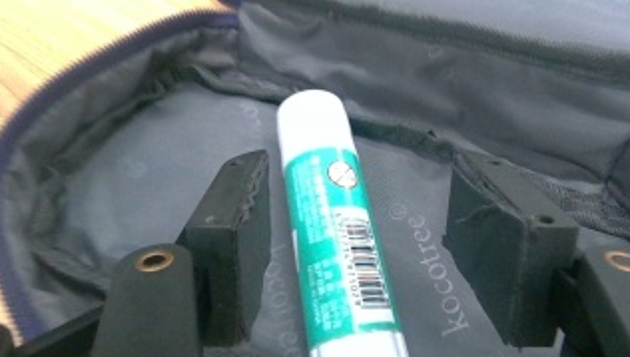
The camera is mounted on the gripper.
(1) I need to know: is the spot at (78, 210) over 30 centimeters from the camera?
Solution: No.
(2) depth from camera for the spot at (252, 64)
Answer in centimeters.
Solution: 18.7
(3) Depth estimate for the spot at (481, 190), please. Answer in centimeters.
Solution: 8.4
